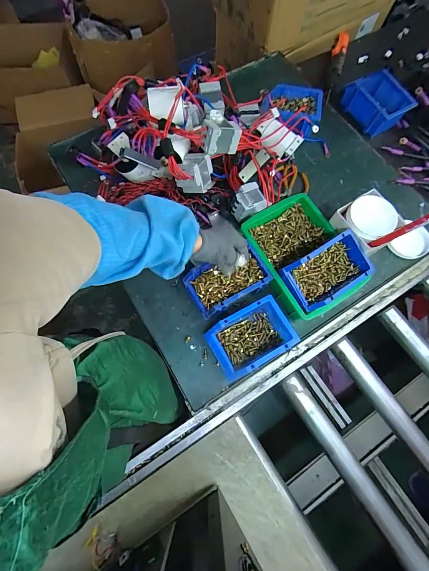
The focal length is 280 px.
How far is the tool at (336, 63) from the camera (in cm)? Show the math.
Edge pixels: (343, 31), (326, 103)
Real size parallel to the image plane ≈ 24.0 cm
Size in pixels = √((343 - 326)² + (103 - 31)²) = 74 px
Depth = focal length · real size / size in pixels = 280 · 24.0 / 74 = 90.8 cm
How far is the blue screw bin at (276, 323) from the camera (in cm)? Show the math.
Edge pixels: (215, 357), (286, 317)
Real size parallel to the image plane ≈ 16.6 cm
Size in pixels = √((286 - 215)² + (357 - 317)²) = 81 px
Depth = focal length · real size / size in pixels = 280 · 16.6 / 81 = 57.4 cm
